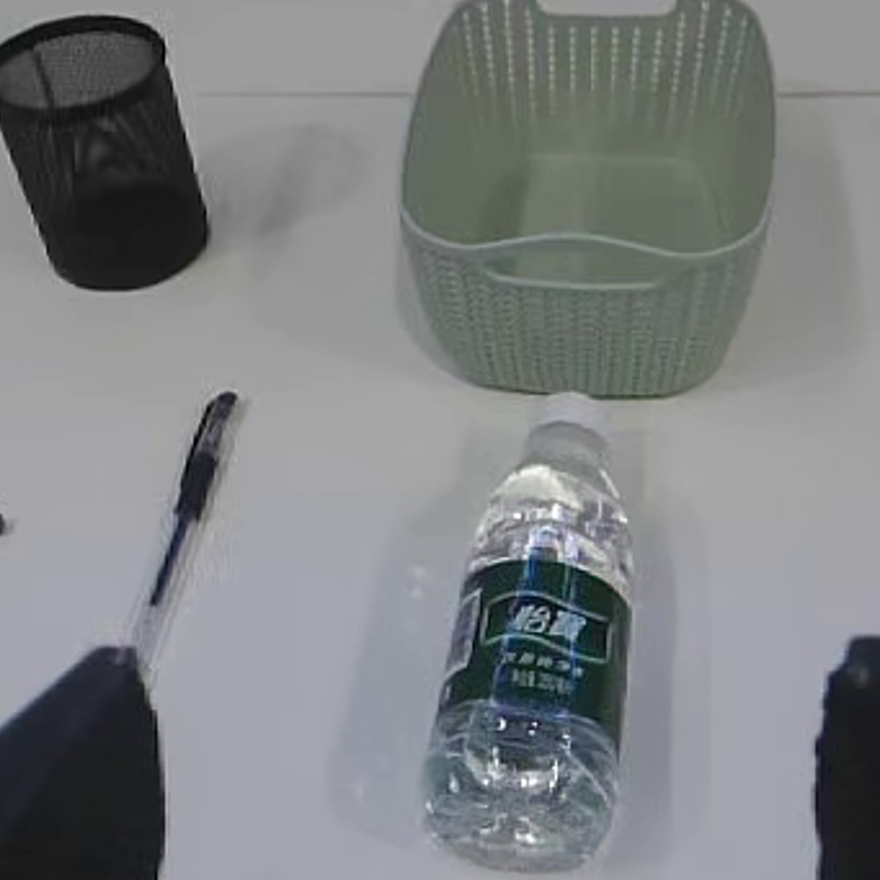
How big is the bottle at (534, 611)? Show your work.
Physical size ≈ 17.4 cm
Endpoints: (513, 867), (552, 399)
Size in the image = √((552 − 513)² + (867 − 399)²) = 470 px
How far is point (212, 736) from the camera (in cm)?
44.6
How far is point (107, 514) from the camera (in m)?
0.518
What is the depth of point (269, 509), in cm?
51.6
